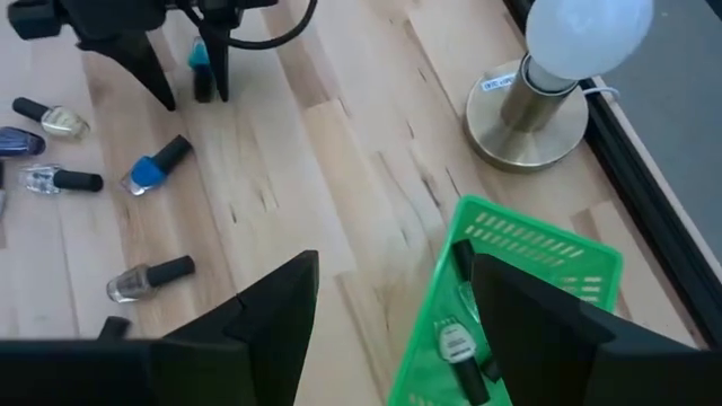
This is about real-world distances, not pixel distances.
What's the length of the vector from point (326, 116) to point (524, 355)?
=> 28.2 cm
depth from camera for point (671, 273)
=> 28.8 cm
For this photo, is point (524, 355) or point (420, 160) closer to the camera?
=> point (524, 355)
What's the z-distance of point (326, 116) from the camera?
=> 32.8 cm
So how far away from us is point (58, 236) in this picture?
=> 30.0 cm
